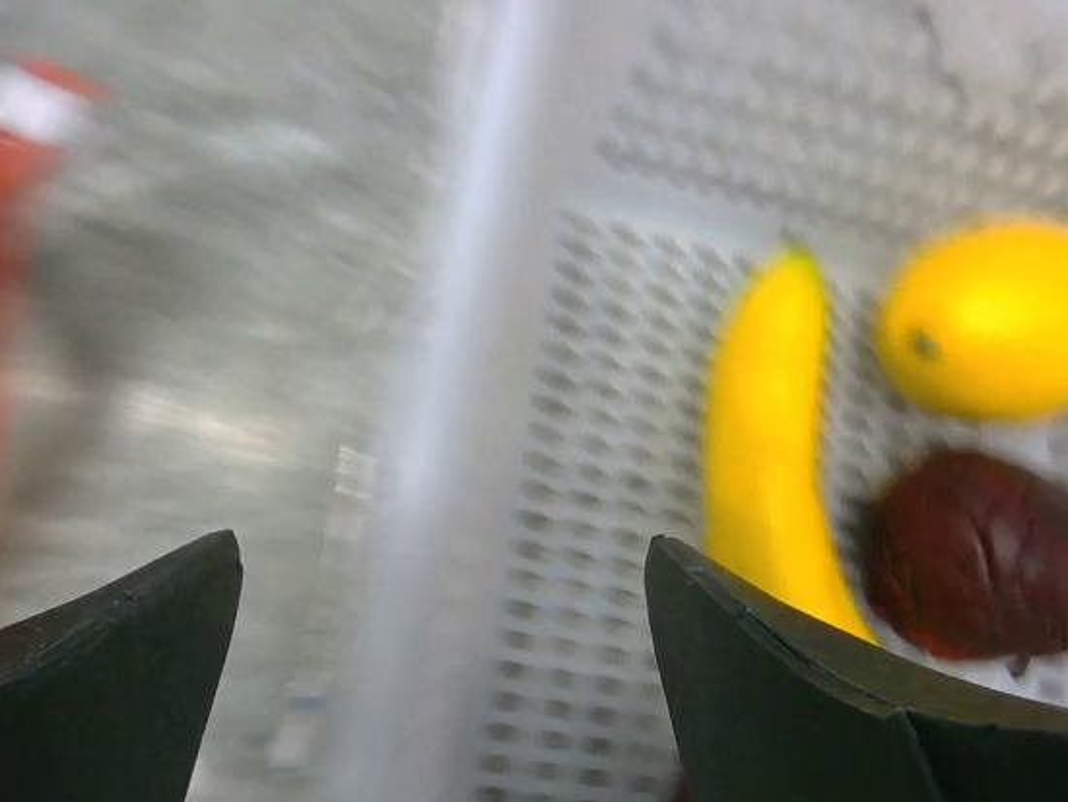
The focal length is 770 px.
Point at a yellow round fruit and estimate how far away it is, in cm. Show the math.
Pixel: (975, 321)
Edges: (973, 228), (973, 416)
Span in pixels = 416 - 228 = 188 px
Actual span ≈ 5.7 cm
Distance = focal length * actual span / span in pixels = 770 * 5.7 / 188 = 23.3 cm
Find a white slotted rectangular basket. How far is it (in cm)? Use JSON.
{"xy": [641, 144], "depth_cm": 26.6}
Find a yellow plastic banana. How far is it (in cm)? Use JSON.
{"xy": [767, 529], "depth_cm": 22.5}
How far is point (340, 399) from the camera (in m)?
0.246
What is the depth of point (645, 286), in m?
0.264
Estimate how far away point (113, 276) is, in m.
0.239
